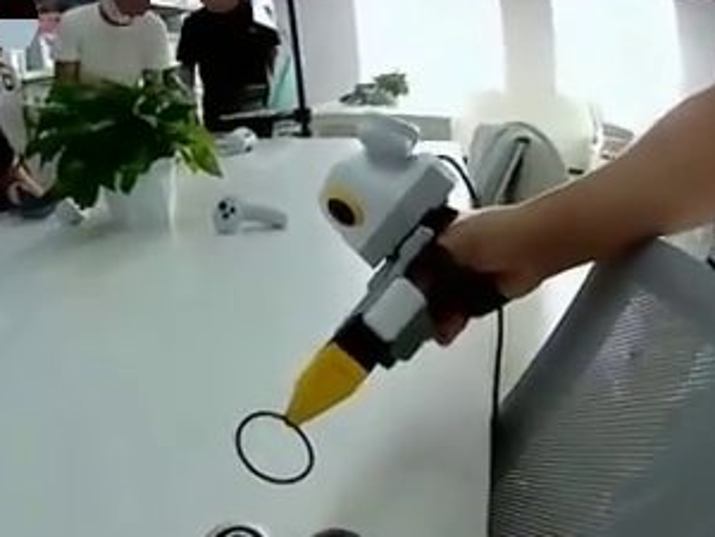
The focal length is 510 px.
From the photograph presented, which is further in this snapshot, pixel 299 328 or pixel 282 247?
pixel 282 247

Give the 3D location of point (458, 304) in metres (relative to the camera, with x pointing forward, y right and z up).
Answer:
(0.317, 0.065, -0.021)

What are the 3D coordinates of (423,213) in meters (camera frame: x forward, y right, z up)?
(0.299, 0.040, 0.033)

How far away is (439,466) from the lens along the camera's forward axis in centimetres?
34.5

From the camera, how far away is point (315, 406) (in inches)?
10.28

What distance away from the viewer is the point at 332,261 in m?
0.721

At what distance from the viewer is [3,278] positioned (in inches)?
26.06

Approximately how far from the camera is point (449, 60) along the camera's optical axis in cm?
522.7

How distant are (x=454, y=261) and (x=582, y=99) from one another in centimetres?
576.7

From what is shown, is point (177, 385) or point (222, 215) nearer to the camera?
point (177, 385)

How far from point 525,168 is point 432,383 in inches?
24.34

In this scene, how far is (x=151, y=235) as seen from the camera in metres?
0.843

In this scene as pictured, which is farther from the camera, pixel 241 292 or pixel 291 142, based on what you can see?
pixel 291 142

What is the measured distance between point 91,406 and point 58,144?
58.1cm

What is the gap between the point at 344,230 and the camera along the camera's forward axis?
1.101ft

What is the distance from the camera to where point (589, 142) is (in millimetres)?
5181

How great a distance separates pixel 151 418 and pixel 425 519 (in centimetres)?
23.4

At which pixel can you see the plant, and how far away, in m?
(108, 137), 0.769 m
